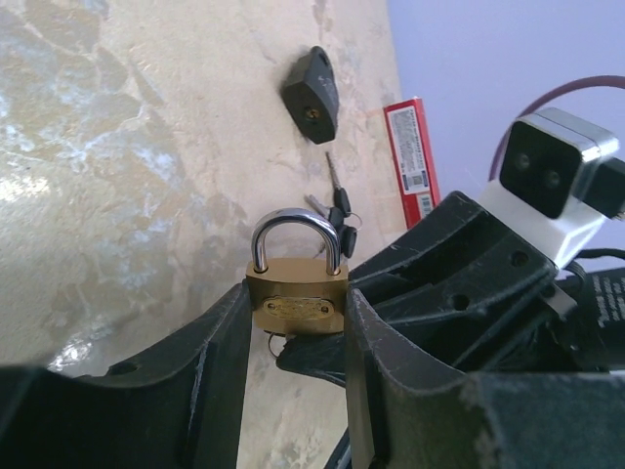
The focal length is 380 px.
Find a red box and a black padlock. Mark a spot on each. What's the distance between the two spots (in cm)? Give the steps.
Red box: pixel (406, 126), depth ≈ 52.9 cm
Black padlock: pixel (309, 92), depth ≈ 28.2 cm
Offset in the image plane ≈ 13.8 cm
Depth offset = 52.9 - 28.2 = 24.7 cm
Straight-line distance = sqrt(offset in the image plane^2 + depth offset^2) = sqrt(13.8^2 + 24.7^2) = 28.3 cm
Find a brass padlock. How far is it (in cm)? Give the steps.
Position in the image: (298, 295)
Opposite edges: (247, 271), (347, 271)
Span in pixels = 347 - 247 = 100 px
Actual span ≈ 3.6 cm
Distance from the camera = focal length * actual span / span in pixels = 380 * 3.6 / 100 = 13.7 cm
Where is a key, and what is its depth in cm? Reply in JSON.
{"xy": [342, 200], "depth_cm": 35.5}
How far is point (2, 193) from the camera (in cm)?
12.6
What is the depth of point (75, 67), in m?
0.152
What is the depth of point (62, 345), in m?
0.138
